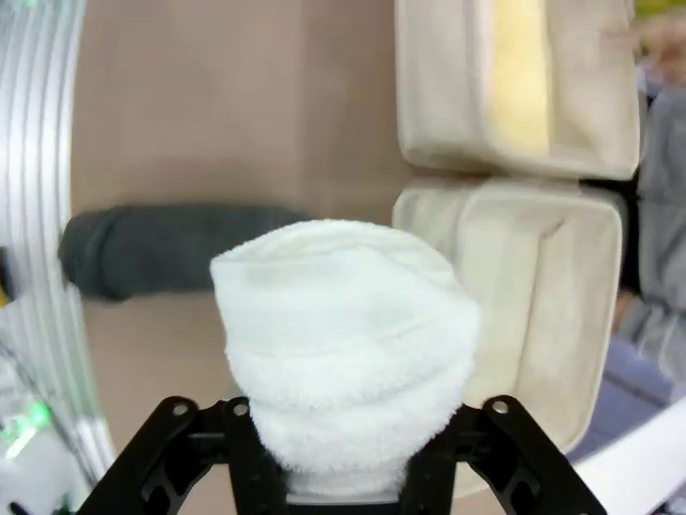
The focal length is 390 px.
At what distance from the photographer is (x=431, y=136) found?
31.3 cm

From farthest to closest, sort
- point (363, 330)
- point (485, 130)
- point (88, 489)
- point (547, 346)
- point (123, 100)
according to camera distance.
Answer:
point (88, 489) → point (547, 346) → point (123, 100) → point (485, 130) → point (363, 330)

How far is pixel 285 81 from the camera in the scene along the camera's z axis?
334mm

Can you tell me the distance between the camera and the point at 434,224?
31.1 cm

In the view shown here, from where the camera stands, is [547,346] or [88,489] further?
[88,489]

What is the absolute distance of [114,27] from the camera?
0.28 metres

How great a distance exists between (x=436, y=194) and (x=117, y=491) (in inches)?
12.11

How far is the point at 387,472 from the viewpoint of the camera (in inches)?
3.31

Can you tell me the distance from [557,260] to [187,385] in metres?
0.44

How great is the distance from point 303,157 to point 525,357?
0.37 meters

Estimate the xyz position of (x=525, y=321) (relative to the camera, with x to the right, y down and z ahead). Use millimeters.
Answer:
(233, 72, 457)

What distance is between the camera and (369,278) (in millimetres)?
83

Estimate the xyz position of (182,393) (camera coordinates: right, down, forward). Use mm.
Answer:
(-165, 131, 359)

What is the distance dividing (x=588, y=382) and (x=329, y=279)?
424 millimetres

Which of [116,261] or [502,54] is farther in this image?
[502,54]

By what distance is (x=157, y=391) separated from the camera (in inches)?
13.83

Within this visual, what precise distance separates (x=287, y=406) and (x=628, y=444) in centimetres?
91.2

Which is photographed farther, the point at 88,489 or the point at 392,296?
the point at 88,489

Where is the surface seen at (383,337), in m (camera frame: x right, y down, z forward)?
(0.008, 0.016, 0.082)

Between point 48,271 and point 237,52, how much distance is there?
38.6cm

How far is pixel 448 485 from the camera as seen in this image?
78 mm

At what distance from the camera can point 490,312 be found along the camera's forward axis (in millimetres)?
438

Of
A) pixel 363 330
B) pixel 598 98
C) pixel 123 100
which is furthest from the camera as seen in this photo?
pixel 598 98
